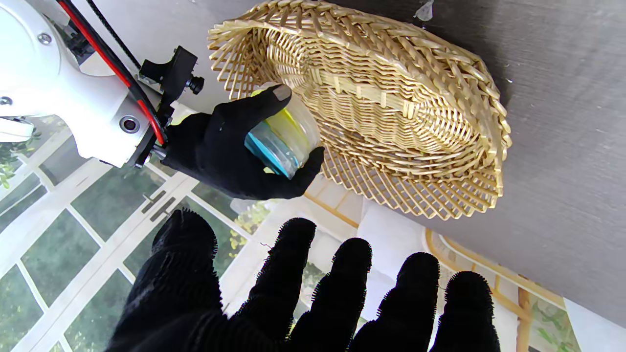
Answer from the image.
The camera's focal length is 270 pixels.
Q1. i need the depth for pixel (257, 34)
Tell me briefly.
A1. That's 11.4 in.

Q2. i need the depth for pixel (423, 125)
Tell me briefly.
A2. That's 10.5 in.

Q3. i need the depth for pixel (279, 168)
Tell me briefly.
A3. That's 10.7 in.

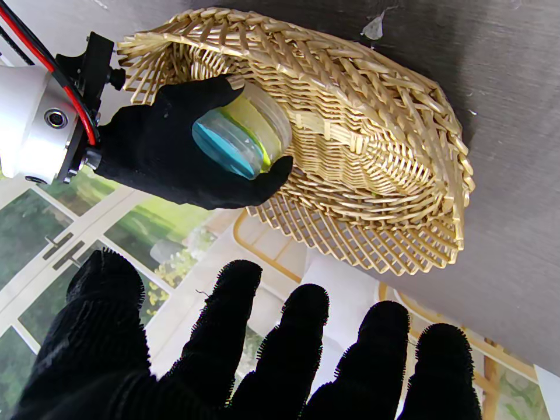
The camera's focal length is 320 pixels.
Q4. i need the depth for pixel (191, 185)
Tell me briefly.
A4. That's 10.1 in.

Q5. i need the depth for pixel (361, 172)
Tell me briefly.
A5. That's 11.9 in.

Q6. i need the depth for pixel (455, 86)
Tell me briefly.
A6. That's 8.0 in.

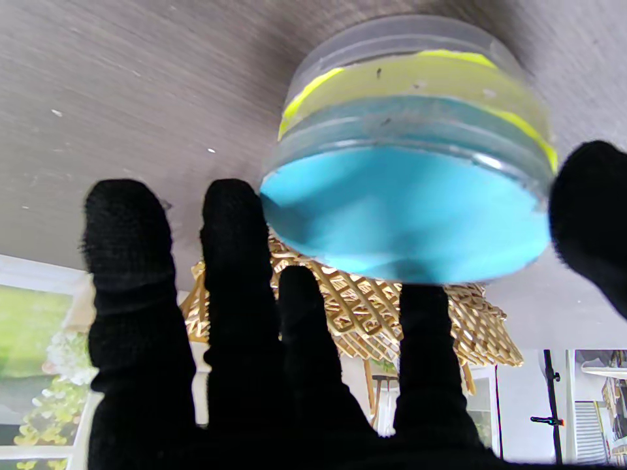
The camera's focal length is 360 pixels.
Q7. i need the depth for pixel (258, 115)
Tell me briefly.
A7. That's 5.8 in.

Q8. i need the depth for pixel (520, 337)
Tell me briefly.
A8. That's 26.0 in.

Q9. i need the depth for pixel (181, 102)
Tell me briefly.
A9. That's 5.7 in.

